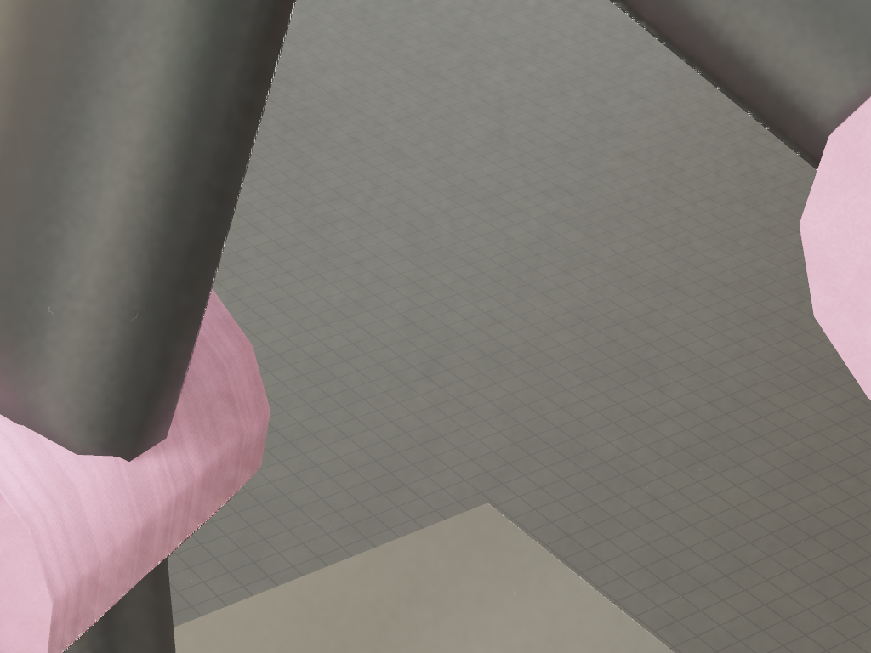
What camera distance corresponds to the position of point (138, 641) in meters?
0.561

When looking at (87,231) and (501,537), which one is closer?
(87,231)

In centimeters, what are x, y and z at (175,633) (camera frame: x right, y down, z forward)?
(-10.0, 11.9, 80.1)

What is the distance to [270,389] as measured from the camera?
2659 mm

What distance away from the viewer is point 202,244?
486 mm

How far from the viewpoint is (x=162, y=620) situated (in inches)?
22.56

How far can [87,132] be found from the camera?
448 millimetres

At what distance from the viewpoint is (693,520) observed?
239.6 cm

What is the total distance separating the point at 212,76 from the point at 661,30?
0.327ft

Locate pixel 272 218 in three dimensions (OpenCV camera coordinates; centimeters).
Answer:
(-24.3, -16.0, 308.7)

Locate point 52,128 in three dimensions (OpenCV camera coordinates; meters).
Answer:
(-0.083, -0.043, 0.451)

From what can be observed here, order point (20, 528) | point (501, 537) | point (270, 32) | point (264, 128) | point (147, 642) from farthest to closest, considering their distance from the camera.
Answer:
point (264, 128) > point (501, 537) > point (147, 642) > point (20, 528) > point (270, 32)

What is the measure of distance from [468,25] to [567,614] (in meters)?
3.032

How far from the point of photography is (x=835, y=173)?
40.4cm

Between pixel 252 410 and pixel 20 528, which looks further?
pixel 252 410

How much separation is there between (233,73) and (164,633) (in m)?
0.191

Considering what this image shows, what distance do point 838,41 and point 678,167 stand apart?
2.863 meters

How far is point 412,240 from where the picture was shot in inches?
118.99

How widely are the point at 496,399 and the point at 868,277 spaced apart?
222.6 centimetres

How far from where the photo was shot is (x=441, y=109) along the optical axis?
343.6 centimetres

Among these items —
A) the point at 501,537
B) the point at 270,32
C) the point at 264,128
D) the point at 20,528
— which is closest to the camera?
the point at 270,32

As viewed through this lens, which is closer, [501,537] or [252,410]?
[252,410]
